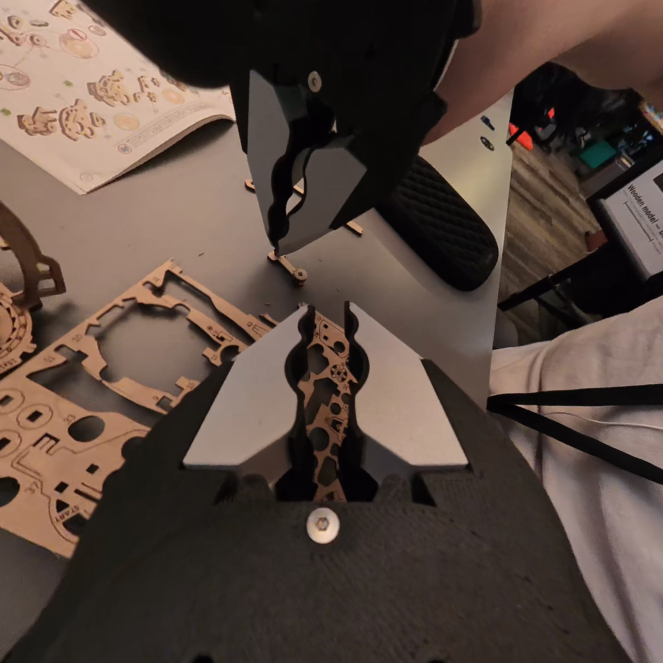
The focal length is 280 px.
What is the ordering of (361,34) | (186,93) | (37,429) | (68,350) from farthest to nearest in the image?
1. (186,93)
2. (68,350)
3. (37,429)
4. (361,34)

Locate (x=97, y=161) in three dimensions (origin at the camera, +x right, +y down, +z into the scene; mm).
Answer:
(-153, -111, 182)

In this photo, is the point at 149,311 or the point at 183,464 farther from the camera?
the point at 149,311

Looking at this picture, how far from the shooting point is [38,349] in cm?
13.4

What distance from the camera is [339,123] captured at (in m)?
0.11

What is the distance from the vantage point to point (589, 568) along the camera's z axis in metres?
0.18

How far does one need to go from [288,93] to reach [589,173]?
4831 mm

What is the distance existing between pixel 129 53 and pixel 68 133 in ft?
0.31

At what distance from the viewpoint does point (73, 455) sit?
114 mm

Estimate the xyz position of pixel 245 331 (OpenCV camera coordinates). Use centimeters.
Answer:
(-5.6, 0.0, 18.1)

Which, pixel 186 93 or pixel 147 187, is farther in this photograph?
pixel 186 93

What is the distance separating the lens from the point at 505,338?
0.50 metres

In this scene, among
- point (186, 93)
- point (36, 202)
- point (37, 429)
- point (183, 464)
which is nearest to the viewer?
point (183, 464)

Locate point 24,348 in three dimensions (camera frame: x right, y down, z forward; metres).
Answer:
(-0.137, 0.008, 0.124)

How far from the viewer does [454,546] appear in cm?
4.7

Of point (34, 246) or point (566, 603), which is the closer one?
point (566, 603)

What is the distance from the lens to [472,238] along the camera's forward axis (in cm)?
32.3

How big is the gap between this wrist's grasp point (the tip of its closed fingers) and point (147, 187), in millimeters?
159

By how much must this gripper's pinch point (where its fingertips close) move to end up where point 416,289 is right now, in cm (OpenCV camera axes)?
(8.5, -2.7, 12.1)

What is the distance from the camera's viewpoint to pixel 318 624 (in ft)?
0.13

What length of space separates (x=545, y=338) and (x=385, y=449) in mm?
2010

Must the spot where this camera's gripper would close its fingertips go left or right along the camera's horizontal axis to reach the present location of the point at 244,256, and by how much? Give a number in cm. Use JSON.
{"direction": "left", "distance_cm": 6.3}

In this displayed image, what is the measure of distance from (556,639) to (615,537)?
8.72 inches

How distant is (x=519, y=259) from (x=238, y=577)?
2.34m

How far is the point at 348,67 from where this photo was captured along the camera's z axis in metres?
0.10

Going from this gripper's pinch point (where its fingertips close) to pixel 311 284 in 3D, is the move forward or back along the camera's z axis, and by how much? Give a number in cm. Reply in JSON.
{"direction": "forward", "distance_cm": 6.8}

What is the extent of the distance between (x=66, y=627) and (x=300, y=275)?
19.2 centimetres
